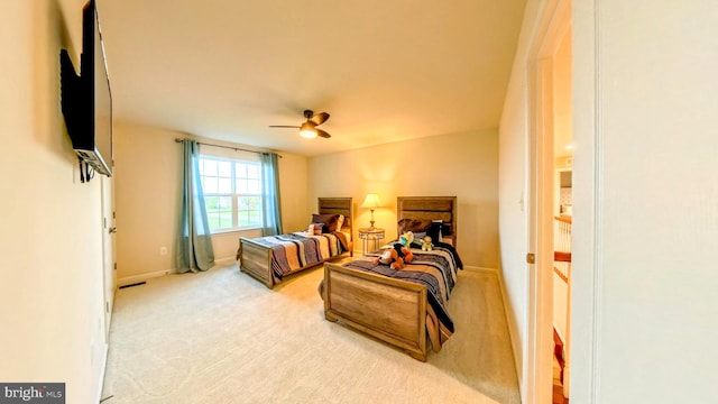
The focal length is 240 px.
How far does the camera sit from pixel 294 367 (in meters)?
1.78

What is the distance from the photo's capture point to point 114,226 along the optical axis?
3.27 m

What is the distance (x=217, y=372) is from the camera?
1744mm

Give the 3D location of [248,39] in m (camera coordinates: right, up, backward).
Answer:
(-0.78, 1.14, -1.69)

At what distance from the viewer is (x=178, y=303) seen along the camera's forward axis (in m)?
2.81

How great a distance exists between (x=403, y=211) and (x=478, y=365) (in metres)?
2.82

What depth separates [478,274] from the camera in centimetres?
379

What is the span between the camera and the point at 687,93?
1.03ft

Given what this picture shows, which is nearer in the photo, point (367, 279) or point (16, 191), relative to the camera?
point (16, 191)

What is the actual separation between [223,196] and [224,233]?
0.70 meters

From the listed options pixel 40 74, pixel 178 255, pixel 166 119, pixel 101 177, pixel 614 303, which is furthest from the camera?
pixel 178 255

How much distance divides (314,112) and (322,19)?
1495mm

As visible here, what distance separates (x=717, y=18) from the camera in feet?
0.90

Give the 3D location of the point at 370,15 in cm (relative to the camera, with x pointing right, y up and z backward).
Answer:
(7, 115, -148)

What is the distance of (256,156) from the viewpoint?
16.5ft

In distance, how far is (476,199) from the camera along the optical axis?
12.9ft

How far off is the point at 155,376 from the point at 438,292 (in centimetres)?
221

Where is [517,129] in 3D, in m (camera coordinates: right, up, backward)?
(1.18, 0.54, -1.79)

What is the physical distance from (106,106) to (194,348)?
1872 millimetres

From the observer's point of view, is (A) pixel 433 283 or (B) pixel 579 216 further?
(A) pixel 433 283

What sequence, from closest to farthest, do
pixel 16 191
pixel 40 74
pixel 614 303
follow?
pixel 614 303, pixel 16 191, pixel 40 74

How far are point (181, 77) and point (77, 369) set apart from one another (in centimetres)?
221

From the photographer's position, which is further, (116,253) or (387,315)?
(116,253)
